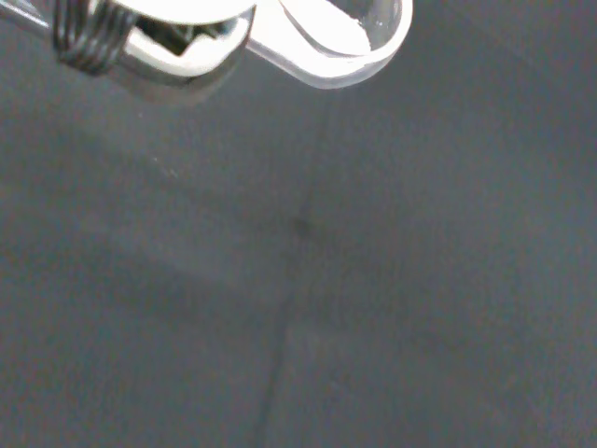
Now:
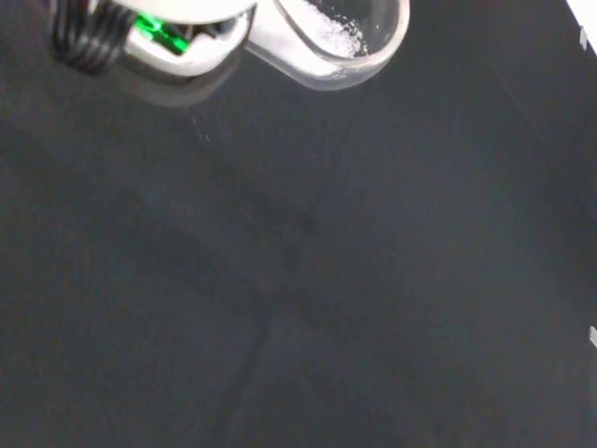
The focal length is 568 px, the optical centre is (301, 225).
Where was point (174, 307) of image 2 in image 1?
[176, 346]
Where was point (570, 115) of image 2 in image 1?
[574, 42]
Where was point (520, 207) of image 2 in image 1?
[540, 151]
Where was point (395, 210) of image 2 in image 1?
[396, 190]
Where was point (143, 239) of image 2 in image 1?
[127, 287]
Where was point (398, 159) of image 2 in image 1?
[388, 138]
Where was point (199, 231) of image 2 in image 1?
[185, 264]
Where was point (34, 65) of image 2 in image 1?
out of view
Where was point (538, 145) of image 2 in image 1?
[545, 82]
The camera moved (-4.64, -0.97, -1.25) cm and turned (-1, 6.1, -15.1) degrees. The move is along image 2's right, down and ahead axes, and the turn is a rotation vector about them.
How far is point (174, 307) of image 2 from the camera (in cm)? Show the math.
In image 1: (176, 346)
Lens distortion: small
Corrected for the turn = (176, 346) rotated by (1, -6.1, 15.1) degrees = (85, 294)
Disparity in x = 85 - 174 = -89 px
Pixels from centre = 85 - 301 = -216 px
Depth = (focal length * move right - pixels from centre * move ahead) / disparity = (568 * (-4.64) - (-216) * (-1.25)) / (-89) = (-2635.52 - 270) / (-89) = -2905.52 / (-89) = 32.6 cm
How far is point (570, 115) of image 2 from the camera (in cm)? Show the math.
In image 1: (574, 42)
Lens distortion: small
Corrected for the turn = (574, 42) rotated by (1, -6.1, 15.1) degrees = (542, 107)
Disparity in x = 542 - 570 = -28 px
Pixels from centre = 542 - 301 = 241 px
Depth = (focal length * move right - pixels from centre * move ahead) / disparity = (568 * (-4.64) - 241 * (-1.25)) / (-28) = (-2635.52 - (-301.25)) / (-28) = -2334.27 / (-28) = 83.4 cm
